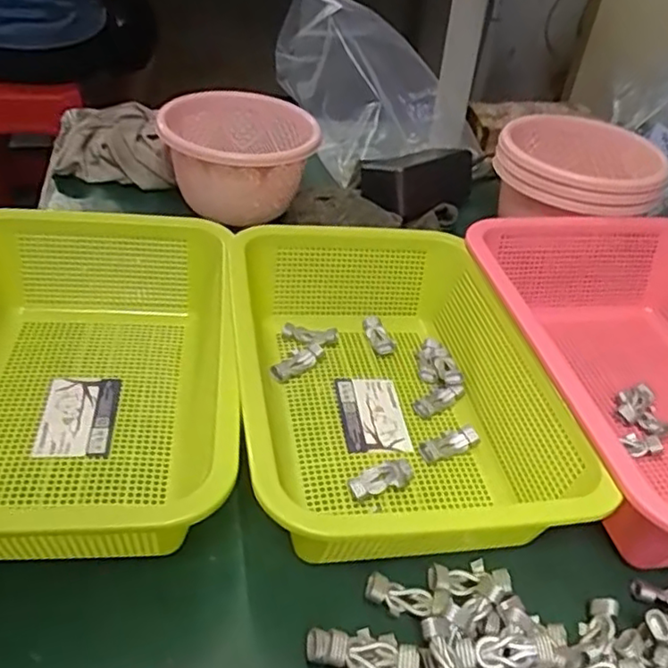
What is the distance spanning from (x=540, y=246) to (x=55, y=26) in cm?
110.5

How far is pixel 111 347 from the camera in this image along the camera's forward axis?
0.471 m

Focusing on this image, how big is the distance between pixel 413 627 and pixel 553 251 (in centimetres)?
33.2

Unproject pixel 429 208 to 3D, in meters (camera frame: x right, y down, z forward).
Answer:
(0.095, -0.126, 0.654)

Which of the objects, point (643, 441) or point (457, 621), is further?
point (643, 441)

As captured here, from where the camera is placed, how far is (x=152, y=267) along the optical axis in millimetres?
486

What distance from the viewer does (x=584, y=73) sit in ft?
7.394

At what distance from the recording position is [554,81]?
260.8 cm

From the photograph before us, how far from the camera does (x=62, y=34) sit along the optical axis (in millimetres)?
1257

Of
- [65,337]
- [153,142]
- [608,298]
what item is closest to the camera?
[65,337]

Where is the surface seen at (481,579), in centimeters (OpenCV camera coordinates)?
(8.1, 13.4, 35.7)

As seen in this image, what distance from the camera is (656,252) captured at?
56.3 cm

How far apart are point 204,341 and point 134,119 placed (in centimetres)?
30.0

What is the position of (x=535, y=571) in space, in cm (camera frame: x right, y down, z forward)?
(11.6, 13.7, 37.6)

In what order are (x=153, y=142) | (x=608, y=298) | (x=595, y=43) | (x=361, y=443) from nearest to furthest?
1. (x=361, y=443)
2. (x=608, y=298)
3. (x=153, y=142)
4. (x=595, y=43)

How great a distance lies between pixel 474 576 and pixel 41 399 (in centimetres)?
28.9

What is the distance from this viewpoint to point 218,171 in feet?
1.850

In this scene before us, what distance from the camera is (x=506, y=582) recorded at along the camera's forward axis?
0.354 metres

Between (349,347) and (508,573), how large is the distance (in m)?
0.205

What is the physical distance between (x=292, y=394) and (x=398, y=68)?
1.589 ft

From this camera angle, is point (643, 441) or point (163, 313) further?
point (163, 313)

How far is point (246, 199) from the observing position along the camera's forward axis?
0.611 m

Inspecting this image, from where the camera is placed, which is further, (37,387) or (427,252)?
(427,252)
